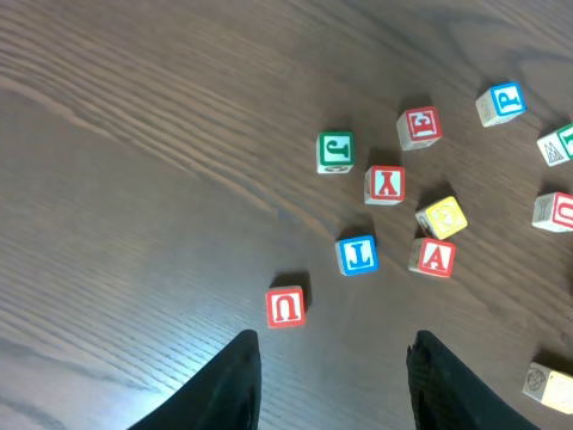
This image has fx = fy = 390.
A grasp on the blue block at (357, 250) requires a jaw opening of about 33 millimeters.
